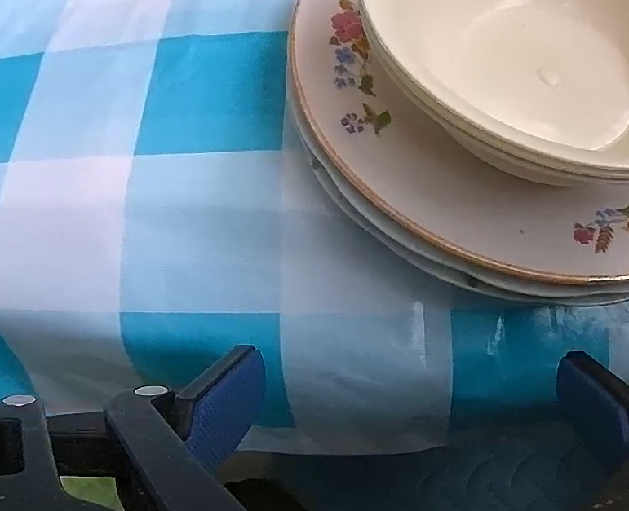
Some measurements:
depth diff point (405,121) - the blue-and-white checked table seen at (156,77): -53 millimetres
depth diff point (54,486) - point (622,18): -92 millimetres
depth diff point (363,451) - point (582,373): 95 millimetres
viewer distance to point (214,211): 203 millimetres
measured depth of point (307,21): 190 millimetres
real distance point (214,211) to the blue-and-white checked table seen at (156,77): 65 millimetres
